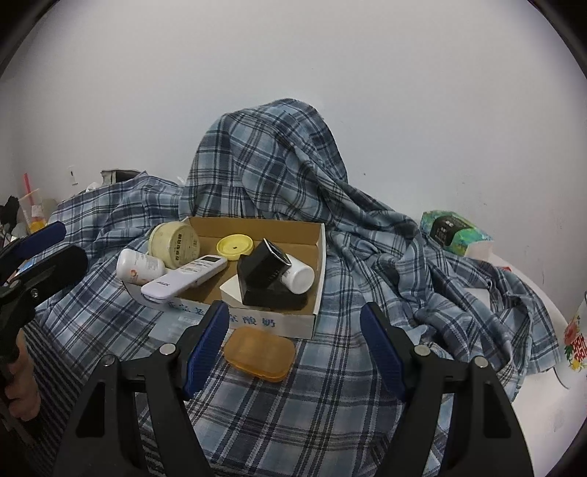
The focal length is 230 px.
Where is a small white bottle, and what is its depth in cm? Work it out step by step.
Location: (299, 279)
Edges: (288, 288), (303, 262)
Size in the image = √((303 − 288)² + (288 − 262)²) = 30 px
Real size ≈ 3.1 cm
Depth = focal length × real size / size in the image = 230 × 3.1 / 30 = 23.8 cm
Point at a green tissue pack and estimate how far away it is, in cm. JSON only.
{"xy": [453, 231], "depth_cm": 31.9}
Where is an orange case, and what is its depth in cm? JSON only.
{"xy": [260, 352], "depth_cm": 18.4}
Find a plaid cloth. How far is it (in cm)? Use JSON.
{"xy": [330, 206], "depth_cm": 34.7}
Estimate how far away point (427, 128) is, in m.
0.360
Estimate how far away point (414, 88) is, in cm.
32.4
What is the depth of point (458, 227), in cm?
31.7
